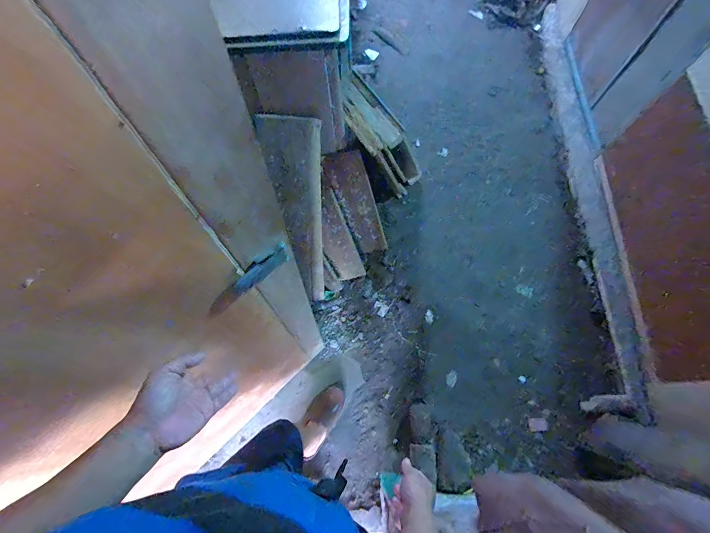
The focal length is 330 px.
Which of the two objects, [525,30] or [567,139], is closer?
[567,139]

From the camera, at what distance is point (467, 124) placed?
1.750 meters

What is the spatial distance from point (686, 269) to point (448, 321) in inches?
30.77

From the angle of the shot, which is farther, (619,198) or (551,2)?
(551,2)

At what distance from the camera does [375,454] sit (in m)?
1.219

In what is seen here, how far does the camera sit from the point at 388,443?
1223 mm

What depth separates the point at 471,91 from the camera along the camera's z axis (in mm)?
1823

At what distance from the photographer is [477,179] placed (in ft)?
5.301

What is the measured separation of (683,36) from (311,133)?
1.473 meters

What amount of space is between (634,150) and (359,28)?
67.10 inches

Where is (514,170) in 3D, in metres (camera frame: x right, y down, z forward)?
(0.790, -0.473, 1.624)

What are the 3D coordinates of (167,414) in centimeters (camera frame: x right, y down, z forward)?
(-21.8, 17.2, 38.2)

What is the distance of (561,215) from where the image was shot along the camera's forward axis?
5.119 ft

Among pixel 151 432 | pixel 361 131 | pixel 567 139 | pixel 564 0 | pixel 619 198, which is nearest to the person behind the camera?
pixel 151 432

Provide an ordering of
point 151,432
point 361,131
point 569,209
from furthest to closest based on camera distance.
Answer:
point 569,209 → point 361,131 → point 151,432

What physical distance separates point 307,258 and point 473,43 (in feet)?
5.889

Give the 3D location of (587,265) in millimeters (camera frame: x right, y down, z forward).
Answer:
(1038, -5, 1466)

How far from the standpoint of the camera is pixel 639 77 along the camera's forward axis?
1.415 metres

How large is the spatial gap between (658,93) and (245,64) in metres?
1.599

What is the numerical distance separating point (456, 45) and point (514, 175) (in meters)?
1.012

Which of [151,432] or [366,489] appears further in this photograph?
[366,489]

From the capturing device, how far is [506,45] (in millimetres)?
2041

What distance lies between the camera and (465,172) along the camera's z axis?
5.377 ft
